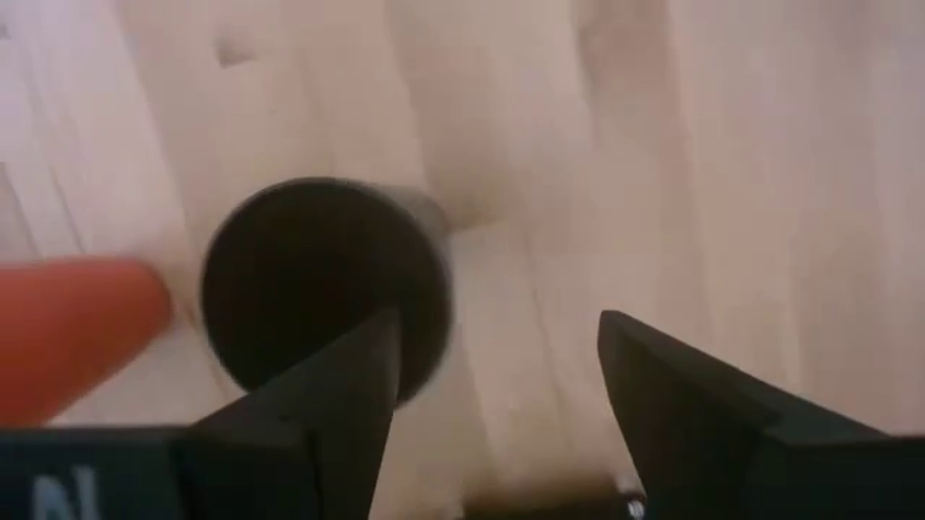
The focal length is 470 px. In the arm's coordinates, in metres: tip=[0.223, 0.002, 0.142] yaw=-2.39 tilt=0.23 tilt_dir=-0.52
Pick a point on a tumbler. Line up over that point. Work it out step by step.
Tumbler: at (325, 282)
Spot straight below the gripper: (501, 256)
Gap right in the image: about -0.052 m
Gap up in the image: about 0.007 m (measured in the arm's xy plane; from this camera angle, the point appears below the landing spot)
Image right, in the arm's axes = (cos(yaw), sin(yaw)) = (cos(-2.39), sin(-2.39)) = (-0.731, -0.683)
Image up, in the arm's axes = (-sin(yaw), cos(yaw)) = (0.683, -0.731)
Move = gap right * image right + gap up * image up = -0.052 * (-0.731, -0.683) + 0.007 * (0.683, -0.731) = (0.043, 0.030) m
New position = tip + move = (0.223, 0.002) + (0.043, 0.030) = (0.266, 0.032) m
Length of the move = sqrt(0.043^2 + 0.030^2) = 0.052 m
Lined up before the move (within 0.02 m)? 0.052 >= 0.02, so no
